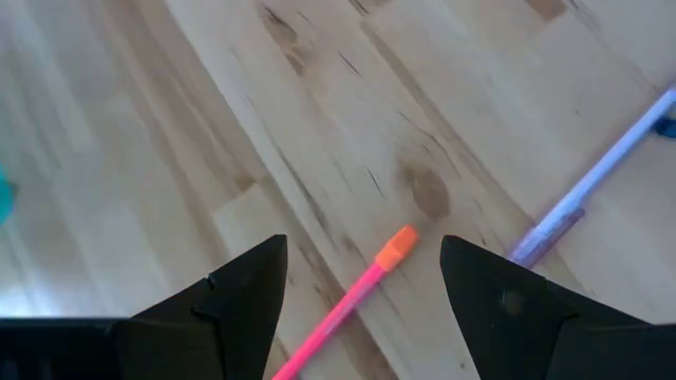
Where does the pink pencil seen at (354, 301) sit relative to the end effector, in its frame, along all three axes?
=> 0.3 centimeters left, then 5.6 centimeters down, then 4.8 centimeters forward
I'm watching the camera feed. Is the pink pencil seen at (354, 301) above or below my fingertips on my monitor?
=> below
